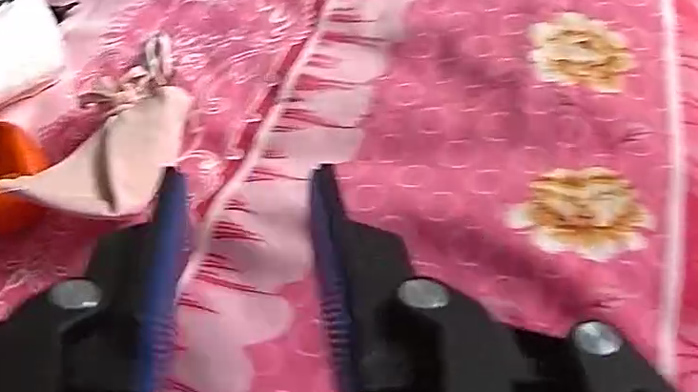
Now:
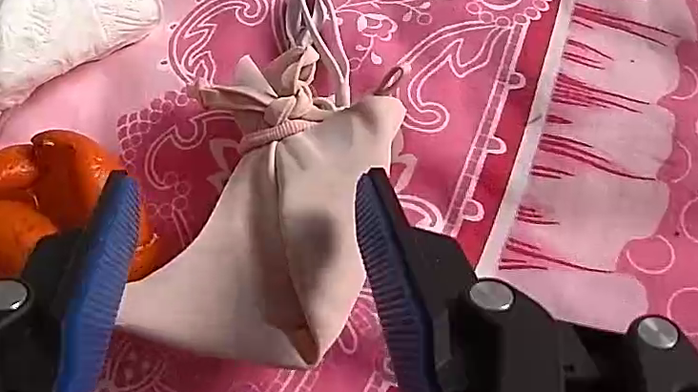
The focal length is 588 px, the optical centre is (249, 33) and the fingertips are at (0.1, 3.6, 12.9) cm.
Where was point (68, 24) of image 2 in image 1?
[8, 66]
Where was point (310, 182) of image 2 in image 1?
[125, 131]
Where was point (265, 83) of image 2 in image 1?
[112, 87]
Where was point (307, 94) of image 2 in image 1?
[133, 90]
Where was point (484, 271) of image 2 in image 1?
[235, 184]
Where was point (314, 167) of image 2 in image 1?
[128, 124]
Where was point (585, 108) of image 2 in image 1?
[315, 91]
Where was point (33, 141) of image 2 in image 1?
out of view
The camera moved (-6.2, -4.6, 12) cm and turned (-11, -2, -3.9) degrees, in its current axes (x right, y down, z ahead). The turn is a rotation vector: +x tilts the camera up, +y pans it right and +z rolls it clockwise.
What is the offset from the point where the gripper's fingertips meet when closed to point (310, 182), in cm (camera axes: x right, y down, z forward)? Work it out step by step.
Same point in image 1: (125, 131)
Lens distortion: small
Corrected for the turn = (125, 131) rotated by (11, 2, 3.9) degrees = (145, 9)
Shift in y = 9 - 182 = -173 px
Pixels from centre = 9 - 33 = -24 px
Depth = (focal length * move down - pixels from centre * move ahead) / shift = (588 * (-4.6) - (-24) * 12) / (-173) = (-2704.8 - (-288)) / (-173) = -2416.8 / (-173) = 14.0 cm
Right of the camera = (x - centre x) * depth / focal length = (310 - 249) * 14.0 / 588 = 1.5 cm
Down from the camera = (y - centre y) * depth / focal length = (182 - 33) * 14.0 / 588 = 3.5 cm
From the fingertips = (right, down, depth) - fingertips = (1.5, 3.5, 14.0) - (0.1, 3.6, 12.9) = (1.4, -0.1, 1.1) cm
Is that point where the fingertips would close? maybe
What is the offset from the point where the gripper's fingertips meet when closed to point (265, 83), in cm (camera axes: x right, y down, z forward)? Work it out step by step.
Same point in image 1: (112, 87)
Lens distortion: small
Corrected for the turn = (112, 87) rotated by (11, 2, 3.9) degrees = (134, -35)
Shift in x = 134 - 265 = -131 px
Pixels from centre = 134 - 249 = -115 px
Depth = (focal length * move right - pixels from centre * move ahead) / shift = (588 * (-6.2) - (-115) * 12) / (-131) = (-3645.6 - (-1380)) / (-131) = -2265.6 / (-131) = 17.3 cm
Right of the camera = (x - centre x) * depth / focal length = (265 - 249) * 17.3 / 588 = 0.5 cm
Down from the camera = (y - centre y) * depth / focal length = (83 - 33) * 17.3 / 588 = 1.5 cm
From the fingertips = (right, down, depth) - fingertips = (0.5, 1.5, 17.3) - (0.1, 3.6, 12.9) = (0.4, -2.1, 4.4) cm
Is that point where the fingertips would close? no
